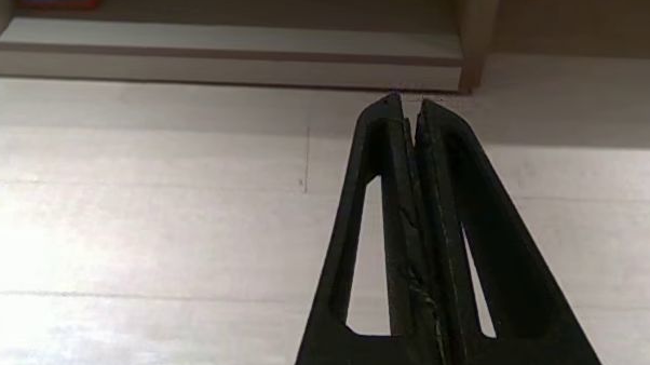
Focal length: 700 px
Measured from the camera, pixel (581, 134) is 1155 mm away.
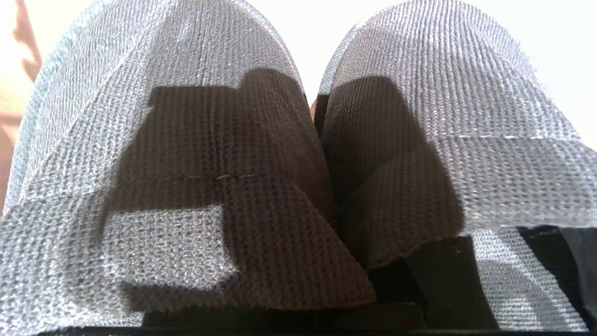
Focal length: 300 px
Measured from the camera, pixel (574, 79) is 401 mm away.
